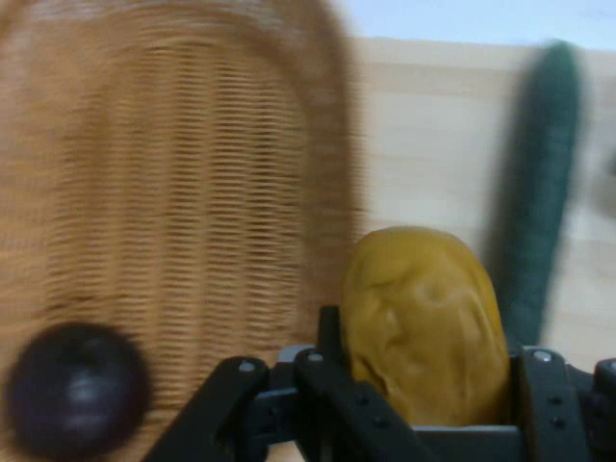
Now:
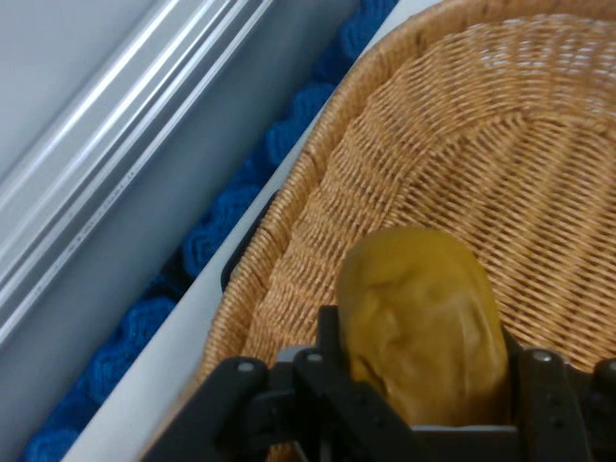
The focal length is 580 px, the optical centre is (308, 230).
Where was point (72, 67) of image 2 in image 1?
out of view
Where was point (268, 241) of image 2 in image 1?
out of view
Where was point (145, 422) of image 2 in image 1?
out of view
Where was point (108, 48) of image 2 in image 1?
out of view
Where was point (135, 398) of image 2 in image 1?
out of view
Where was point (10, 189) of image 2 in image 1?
out of view
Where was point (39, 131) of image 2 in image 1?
out of view
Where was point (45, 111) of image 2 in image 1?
out of view
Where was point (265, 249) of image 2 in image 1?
out of view
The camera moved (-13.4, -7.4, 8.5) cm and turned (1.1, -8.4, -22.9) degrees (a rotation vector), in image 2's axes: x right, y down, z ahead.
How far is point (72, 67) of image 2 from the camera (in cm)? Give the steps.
In image 1: out of view, so can't triangulate
Depth by eye ≈ 40.8 cm
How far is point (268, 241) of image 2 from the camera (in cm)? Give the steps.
In image 1: out of view, so can't triangulate
Depth by eye ≈ 31.4 cm
